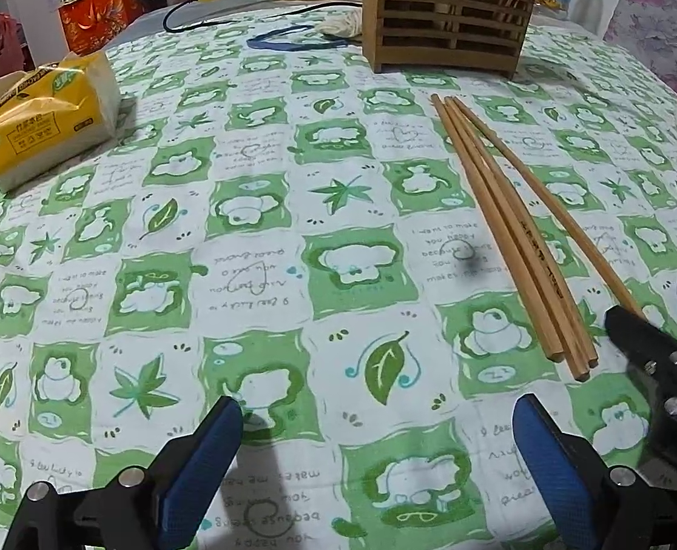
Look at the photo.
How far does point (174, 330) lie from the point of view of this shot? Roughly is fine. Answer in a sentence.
Seen from the camera, point (174, 330) lies at a depth of 14 cm.
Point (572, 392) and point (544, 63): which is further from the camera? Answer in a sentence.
In terms of distance to the camera, between point (572, 392) and point (544, 63) the larger belongs to point (544, 63).
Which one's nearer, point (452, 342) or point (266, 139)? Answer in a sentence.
Point (452, 342) and point (266, 139) differ in depth, and the closer of them is point (452, 342).
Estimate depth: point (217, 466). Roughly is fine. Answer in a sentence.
From where the picture was taken, point (217, 466) is about 9 cm away.
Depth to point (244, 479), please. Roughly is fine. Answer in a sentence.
The range from the camera to point (244, 479) is 11 cm.
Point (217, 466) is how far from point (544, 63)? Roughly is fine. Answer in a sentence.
A straight line from point (544, 63) to point (217, 466) would be 47 cm long.
